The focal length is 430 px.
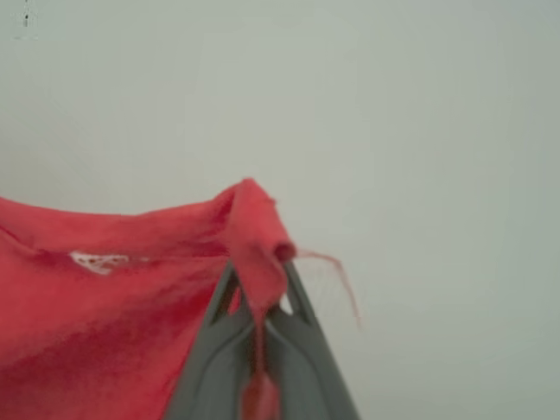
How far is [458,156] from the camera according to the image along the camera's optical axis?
38.5cm

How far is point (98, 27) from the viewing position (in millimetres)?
431

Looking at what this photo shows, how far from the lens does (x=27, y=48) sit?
0.440m

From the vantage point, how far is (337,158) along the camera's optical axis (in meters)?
0.401

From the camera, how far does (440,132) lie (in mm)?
388

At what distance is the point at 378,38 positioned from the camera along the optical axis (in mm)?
397

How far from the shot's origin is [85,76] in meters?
0.432

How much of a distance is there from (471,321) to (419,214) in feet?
0.350

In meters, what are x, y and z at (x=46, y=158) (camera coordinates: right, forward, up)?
(-0.230, 0.403, 0.051)

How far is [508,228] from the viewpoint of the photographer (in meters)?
0.377

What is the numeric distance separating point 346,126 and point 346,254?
0.119 m

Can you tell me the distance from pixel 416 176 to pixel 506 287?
4.97 inches

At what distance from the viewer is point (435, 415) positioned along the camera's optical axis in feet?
1.259

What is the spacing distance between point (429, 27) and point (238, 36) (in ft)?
0.574

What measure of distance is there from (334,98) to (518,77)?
0.157 meters

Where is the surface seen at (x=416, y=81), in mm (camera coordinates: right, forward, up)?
(121, 391, 115)

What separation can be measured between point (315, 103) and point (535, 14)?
0.654 ft

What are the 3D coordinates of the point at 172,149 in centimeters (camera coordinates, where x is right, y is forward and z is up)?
(-10.7, 41.7, 6.0)
